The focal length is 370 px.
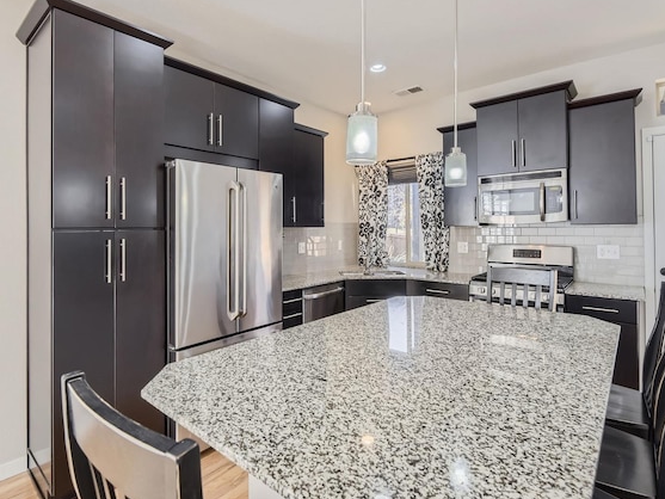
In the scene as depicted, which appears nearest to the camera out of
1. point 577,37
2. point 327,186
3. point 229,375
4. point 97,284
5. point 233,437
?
point 233,437

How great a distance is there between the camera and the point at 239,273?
2531 millimetres

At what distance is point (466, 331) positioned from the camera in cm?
164

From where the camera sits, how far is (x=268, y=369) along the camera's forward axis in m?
1.22

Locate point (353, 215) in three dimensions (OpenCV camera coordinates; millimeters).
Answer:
(275, -447, 4858)

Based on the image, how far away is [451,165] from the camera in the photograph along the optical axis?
2.15m

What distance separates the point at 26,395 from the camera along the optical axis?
2.19 metres

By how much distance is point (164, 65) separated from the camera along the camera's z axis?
2327mm

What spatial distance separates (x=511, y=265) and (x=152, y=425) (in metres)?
3.19

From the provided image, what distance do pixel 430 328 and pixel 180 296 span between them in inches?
58.2

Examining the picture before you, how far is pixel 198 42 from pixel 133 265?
1.79m

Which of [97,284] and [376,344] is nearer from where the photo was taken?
[376,344]

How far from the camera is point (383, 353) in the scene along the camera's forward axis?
135 cm

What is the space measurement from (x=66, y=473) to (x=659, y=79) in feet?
15.5

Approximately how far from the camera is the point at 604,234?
3.22 m

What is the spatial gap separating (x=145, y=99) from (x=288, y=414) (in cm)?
204

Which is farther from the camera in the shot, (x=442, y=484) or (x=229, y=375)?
(x=229, y=375)

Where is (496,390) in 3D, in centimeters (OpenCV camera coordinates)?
(45, 39, 105)

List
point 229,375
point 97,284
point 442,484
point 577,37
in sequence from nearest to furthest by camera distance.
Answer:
point 442,484 < point 229,375 < point 97,284 < point 577,37

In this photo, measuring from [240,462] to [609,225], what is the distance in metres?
3.47

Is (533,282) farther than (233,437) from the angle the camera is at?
Yes

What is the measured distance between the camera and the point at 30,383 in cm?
215

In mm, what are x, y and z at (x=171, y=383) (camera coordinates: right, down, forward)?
(-483, 401, 1124)
